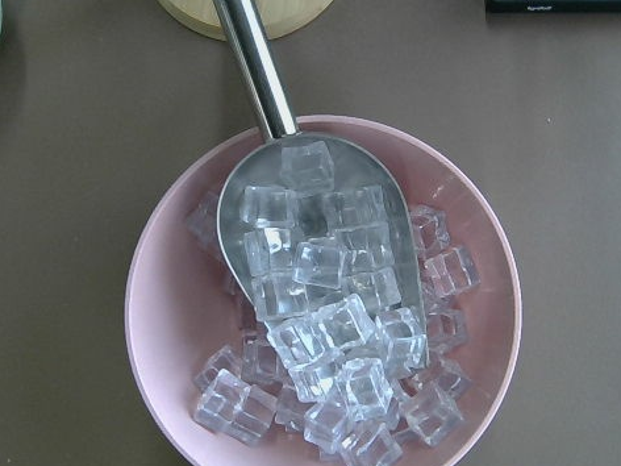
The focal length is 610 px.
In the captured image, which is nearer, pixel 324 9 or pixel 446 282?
pixel 446 282

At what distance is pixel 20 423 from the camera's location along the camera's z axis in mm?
409

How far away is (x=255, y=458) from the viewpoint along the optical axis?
1.085 feet

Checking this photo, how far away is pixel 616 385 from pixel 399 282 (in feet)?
0.59

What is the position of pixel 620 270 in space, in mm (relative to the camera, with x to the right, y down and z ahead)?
(201, 24, 386)

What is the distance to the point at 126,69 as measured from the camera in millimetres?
426

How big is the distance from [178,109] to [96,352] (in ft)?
0.56

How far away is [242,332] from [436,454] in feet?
0.47

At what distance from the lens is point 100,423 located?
0.41m

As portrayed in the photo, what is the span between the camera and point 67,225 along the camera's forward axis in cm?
41.9

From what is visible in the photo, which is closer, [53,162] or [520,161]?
[520,161]

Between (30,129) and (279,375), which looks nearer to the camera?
(279,375)

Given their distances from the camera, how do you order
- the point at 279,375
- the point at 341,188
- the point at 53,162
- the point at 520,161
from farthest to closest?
the point at 53,162
the point at 520,161
the point at 279,375
the point at 341,188

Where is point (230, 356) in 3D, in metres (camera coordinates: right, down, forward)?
(-0.047, 0.072, 0.357)

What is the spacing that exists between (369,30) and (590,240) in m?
0.20

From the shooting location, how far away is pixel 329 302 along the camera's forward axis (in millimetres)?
311

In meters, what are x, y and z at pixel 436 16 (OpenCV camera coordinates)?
(0.085, -0.146, 0.412)

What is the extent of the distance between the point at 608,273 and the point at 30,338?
384 millimetres

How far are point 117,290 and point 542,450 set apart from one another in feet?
0.97

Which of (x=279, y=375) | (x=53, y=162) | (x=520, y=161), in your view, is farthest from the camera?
(x=53, y=162)

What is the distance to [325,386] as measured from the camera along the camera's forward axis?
311mm

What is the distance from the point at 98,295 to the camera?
16.26 inches

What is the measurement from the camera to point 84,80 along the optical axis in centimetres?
42.8
